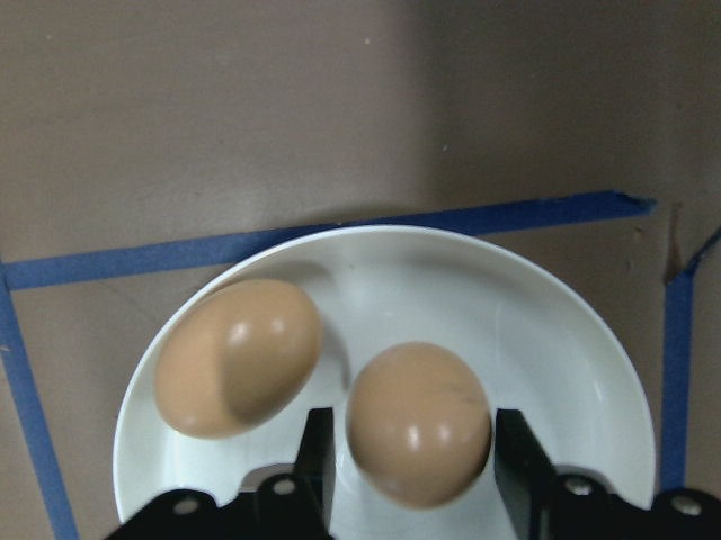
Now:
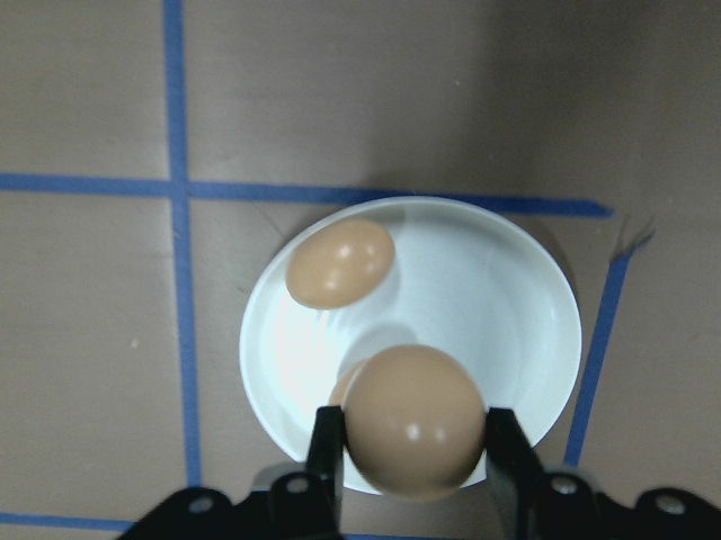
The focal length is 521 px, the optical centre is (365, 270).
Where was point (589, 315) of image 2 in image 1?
[651, 374]
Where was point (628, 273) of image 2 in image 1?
[696, 295]
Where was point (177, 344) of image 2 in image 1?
[38, 513]
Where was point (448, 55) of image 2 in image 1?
[351, 12]
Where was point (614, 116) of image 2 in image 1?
[623, 58]
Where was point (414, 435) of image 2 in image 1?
moved
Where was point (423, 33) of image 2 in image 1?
out of view
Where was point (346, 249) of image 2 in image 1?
[237, 329]
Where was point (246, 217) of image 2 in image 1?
[99, 307]
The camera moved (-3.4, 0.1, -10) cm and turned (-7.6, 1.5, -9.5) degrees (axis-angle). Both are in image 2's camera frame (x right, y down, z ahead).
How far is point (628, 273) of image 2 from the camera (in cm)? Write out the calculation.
Same point in image 1: (696, 295)
Lens distortion: small
With the camera's turn undone = (696, 295) rotated by (7.6, -1.5, 9.5) degrees = (673, 278)
Disparity in x = 673 - 628 = 45 px
Pixels from centre = 673 - 365 = 308 px
Depth = (focal length · move right - pixels from centre · move ahead) / disparity = (521 · (-3.4) - 308 · (-10)) / 45 = (-1771.4 - (-3080)) / 45 = 1308.6 / 45 = 29.1 cm
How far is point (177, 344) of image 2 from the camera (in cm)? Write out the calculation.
Same point in image 1: (38, 513)
Lens distortion: small
With the camera's turn undone = (38, 513) rotated by (7.6, -1.5, 9.5) degrees = (4, 381)
Disparity in x = 4 - 177 = -173 px
Pixels from centre = 4 - 365 = -361 px
Depth = (focal length · move right - pixels from centre · move ahead) / disparity = (521 · (-3.4) - (-361) · (-10)) / (-173) = (-1771.4 - 3610) / (-173) = -5381.4 / (-173) = 31.1 cm
